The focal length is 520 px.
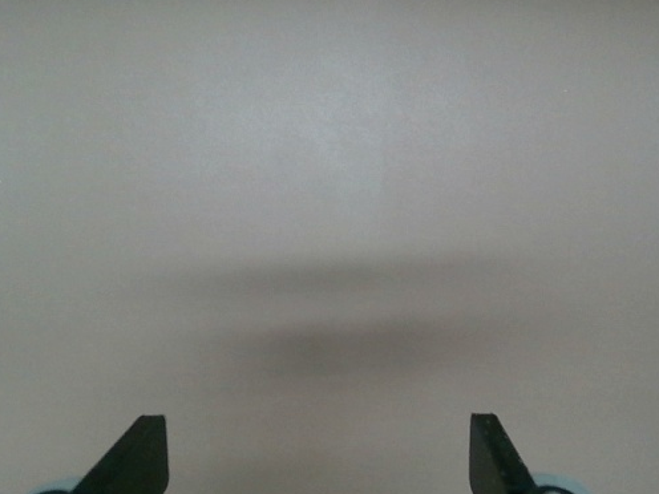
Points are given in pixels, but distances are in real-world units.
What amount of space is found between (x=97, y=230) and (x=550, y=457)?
1.735ft

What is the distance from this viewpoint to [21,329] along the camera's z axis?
1.771 ft

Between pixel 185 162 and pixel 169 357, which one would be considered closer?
pixel 185 162

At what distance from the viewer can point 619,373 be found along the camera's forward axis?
532mm

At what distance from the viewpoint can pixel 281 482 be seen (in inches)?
22.03

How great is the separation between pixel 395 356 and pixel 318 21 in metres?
0.34

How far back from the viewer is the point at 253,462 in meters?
0.56

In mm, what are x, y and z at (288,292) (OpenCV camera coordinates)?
(-41, 46, 527)

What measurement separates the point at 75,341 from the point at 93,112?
0.767 ft

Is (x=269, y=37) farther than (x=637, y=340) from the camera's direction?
No

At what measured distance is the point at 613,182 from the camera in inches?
19.70

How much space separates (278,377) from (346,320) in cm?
9.3

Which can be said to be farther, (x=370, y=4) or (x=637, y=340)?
(x=637, y=340)

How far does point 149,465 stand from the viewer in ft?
0.47

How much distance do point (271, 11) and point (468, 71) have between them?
196mm

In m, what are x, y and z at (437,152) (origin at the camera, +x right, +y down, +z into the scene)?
(0.107, -0.094, 0.500)

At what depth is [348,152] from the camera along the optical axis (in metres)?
0.50

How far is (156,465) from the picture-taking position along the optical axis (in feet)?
0.49

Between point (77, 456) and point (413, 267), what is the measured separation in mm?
406

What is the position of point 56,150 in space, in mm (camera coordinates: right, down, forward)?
(-266, -94, 508)

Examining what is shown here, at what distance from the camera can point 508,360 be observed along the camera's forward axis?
1.748 feet
